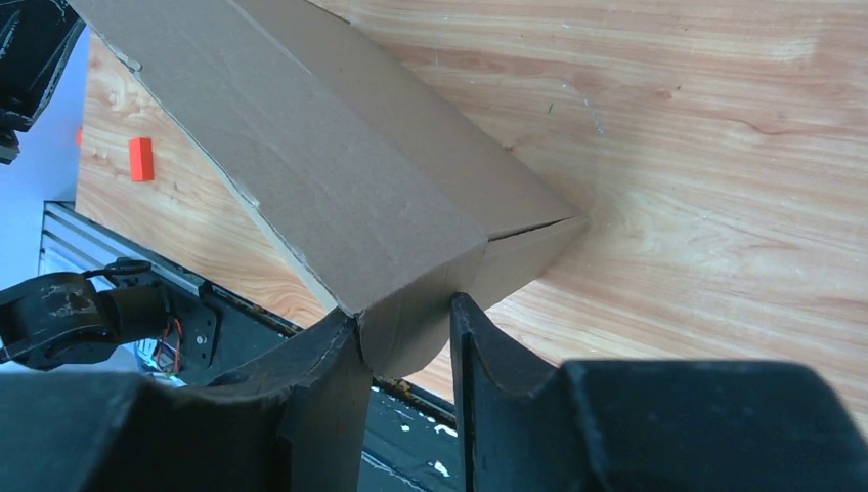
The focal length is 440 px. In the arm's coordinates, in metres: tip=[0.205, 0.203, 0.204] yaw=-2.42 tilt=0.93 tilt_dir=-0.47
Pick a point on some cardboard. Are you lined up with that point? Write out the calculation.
Cardboard: pixel (407, 217)
Where the gripper would land if lowered vertically: (542, 260)
Offset right in the picture ≈ 0.003 m
Offset up in the picture ≈ 0.026 m
Picture right, in the arm's axes = (cos(yaw), sin(yaw)) = (cos(-2.42), sin(-2.42)) = (-0.751, -0.661)
Picture up, in the arm's axes = (-sin(yaw), cos(yaw)) = (0.661, -0.751)
Move = offset right * picture right + offset up * picture up = 0.003 * (-0.751, -0.661) + 0.026 * (0.661, -0.751) = (0.015, -0.022) m
New position = tip + move = (0.205, 0.203) + (0.015, -0.022) = (0.220, 0.181) m
Length of the move = sqrt(0.015^2 + (-0.022)^2) = 0.027 m
Lined up (within 0.02 m)? 0.027 >= 0.02, so no
